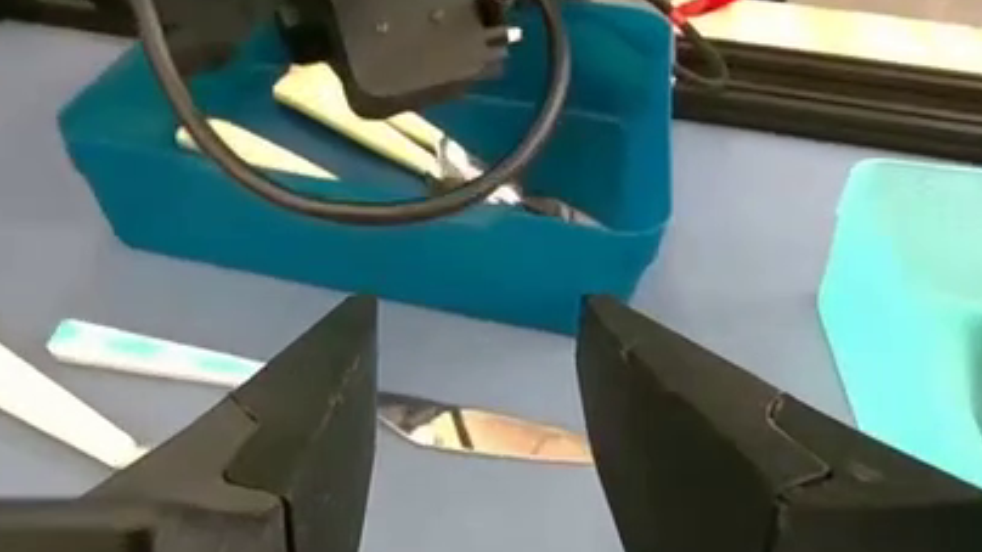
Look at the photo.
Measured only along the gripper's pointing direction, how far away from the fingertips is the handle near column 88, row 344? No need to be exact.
Along where the gripper points, the separation between its tips and the handle near column 88, row 344 is 18 centimeters.
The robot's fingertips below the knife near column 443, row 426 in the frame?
No.
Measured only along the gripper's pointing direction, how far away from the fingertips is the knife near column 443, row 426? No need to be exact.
Along where the gripper points, the separation between its tips and the knife near column 443, row 426 is 15 centimeters.
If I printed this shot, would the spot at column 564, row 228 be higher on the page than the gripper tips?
Yes.
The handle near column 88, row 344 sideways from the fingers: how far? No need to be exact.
Lining my fingers up with the handle near column 88, row 344 takes a sideways move of 15 centimeters left.
